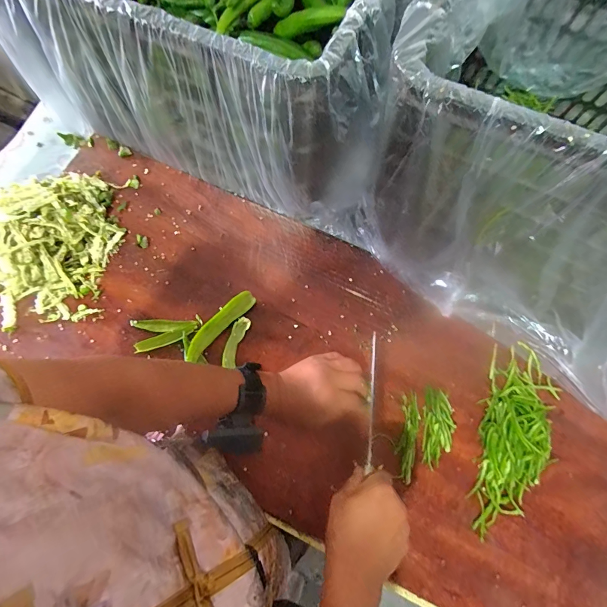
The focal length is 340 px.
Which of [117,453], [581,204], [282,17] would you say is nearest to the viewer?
[117,453]

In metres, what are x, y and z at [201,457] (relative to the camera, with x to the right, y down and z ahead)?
(-0.116, 0.175, 0.388)

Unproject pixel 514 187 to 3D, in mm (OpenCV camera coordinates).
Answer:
(205, -112, 331)

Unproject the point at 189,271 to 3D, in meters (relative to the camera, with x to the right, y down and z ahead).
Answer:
(-0.176, -0.050, 0.525)

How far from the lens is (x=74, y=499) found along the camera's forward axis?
19.5 cm

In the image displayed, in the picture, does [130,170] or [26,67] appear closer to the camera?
[26,67]

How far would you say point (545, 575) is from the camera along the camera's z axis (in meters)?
0.428

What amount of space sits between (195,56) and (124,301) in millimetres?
332

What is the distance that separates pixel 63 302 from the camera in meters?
0.497

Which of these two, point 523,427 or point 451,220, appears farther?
point 523,427

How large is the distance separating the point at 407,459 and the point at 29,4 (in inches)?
26.88

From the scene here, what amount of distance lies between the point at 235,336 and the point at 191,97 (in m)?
0.310

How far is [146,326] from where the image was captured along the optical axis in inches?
19.46

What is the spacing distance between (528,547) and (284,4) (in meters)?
0.731

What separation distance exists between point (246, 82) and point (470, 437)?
511 millimetres

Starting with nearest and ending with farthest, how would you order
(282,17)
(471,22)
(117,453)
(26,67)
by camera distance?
(117,453)
(471,22)
(282,17)
(26,67)

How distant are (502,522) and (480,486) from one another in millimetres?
55

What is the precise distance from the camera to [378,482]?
0.347m

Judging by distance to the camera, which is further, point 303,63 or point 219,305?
point 219,305

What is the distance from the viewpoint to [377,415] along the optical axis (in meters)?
0.472

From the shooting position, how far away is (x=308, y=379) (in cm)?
43.0

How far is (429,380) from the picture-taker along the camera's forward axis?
0.491 m

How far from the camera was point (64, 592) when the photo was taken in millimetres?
165
